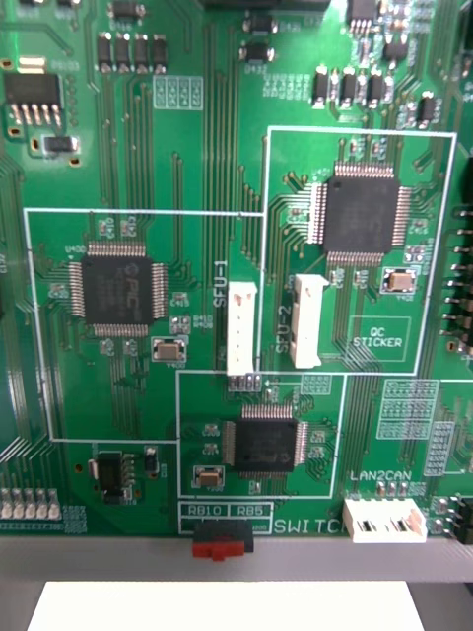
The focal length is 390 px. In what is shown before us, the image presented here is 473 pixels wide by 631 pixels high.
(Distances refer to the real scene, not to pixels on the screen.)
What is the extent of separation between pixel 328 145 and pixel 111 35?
0.097 feet

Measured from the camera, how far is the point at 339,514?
6.7 cm

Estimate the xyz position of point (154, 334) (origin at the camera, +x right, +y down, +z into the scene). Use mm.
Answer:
(-11, 3, 57)

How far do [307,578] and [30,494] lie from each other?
5.2cm

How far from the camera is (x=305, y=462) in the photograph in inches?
2.52

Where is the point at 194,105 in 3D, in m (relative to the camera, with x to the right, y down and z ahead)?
(-0.005, -0.026, 0.048)

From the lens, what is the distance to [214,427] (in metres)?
0.062

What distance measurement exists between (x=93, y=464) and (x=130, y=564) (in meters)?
0.022

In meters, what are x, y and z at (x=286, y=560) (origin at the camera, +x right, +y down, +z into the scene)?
(0.010, 0.045, 0.070)

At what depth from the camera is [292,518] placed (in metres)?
0.067

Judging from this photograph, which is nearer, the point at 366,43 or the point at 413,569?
the point at 366,43

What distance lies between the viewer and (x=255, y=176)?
5.1 cm

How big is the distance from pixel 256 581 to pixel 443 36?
0.296 ft

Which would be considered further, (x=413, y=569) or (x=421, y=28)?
(x=413, y=569)

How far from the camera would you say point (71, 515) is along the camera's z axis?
66 mm

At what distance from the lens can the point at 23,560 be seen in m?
0.069

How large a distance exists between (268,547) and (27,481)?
4.3 cm

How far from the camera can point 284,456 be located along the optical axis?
0.063 m

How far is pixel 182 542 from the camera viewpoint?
0.068 meters

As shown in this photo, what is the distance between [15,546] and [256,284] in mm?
63
